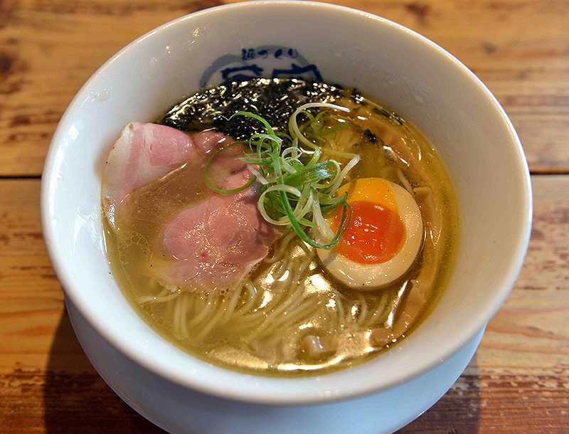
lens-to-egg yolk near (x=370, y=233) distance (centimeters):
33.3
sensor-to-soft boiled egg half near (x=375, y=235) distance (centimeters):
33.3
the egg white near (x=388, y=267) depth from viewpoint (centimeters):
32.8
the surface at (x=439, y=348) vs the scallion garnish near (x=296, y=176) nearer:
surface at (x=439, y=348)
